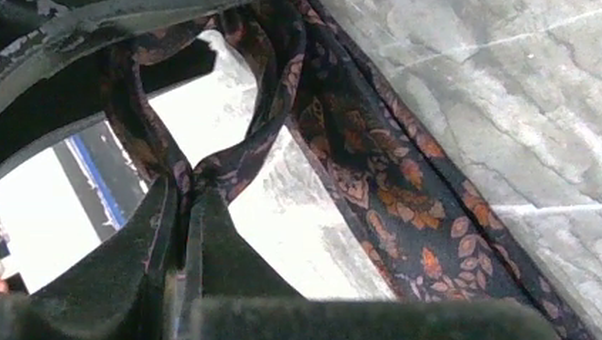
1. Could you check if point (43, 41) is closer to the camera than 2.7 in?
Nope.
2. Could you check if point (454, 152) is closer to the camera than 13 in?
Yep.
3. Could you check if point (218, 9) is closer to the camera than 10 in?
Yep.
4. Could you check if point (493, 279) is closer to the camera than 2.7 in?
Nope.
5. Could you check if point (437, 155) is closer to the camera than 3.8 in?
Nope.
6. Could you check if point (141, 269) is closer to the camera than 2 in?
Nope.
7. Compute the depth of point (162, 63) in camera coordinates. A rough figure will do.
Approximately 8 in.
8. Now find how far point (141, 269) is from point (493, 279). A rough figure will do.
Approximately 4 in.
